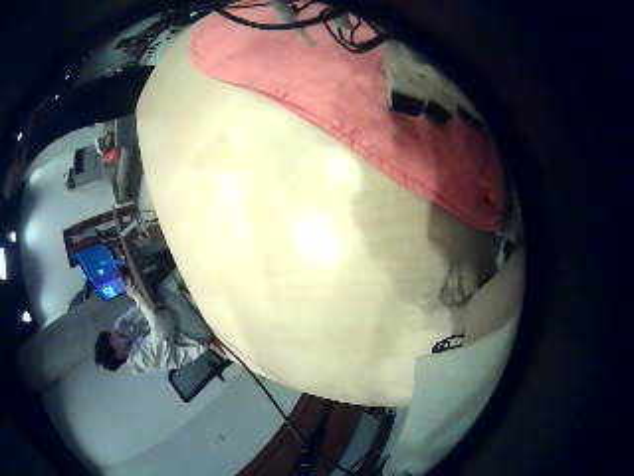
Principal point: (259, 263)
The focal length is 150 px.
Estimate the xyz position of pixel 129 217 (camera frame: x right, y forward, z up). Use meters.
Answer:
(-3.245, 2.868, 1.178)

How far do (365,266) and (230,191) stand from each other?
0.125 m

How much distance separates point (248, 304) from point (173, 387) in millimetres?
1568

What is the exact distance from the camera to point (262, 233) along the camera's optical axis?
124 millimetres

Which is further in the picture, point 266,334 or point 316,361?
point 266,334

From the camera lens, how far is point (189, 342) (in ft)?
2.969

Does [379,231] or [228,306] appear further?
[228,306]

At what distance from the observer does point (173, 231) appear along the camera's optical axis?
0.239 metres

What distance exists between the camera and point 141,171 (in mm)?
2143

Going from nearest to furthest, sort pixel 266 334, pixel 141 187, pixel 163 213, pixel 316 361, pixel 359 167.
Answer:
pixel 359 167 → pixel 316 361 → pixel 266 334 → pixel 163 213 → pixel 141 187

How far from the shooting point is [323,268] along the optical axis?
103 mm

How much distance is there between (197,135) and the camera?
0.395ft

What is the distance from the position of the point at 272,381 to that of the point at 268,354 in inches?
64.50

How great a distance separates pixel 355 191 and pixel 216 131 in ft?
0.426

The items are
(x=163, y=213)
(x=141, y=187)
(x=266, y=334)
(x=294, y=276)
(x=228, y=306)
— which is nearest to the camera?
(x=294, y=276)

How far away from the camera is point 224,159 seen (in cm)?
11.5

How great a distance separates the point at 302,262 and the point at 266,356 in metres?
0.181

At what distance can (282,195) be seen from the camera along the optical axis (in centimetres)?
10.0

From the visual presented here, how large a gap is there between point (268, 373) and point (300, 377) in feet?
0.273

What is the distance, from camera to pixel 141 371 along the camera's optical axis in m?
0.652

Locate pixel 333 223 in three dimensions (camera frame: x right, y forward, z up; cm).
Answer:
(4.8, 8.7, 2.6)

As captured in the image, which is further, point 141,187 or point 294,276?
point 141,187

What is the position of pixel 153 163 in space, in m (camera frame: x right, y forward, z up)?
(-0.196, 0.203, 0.187)
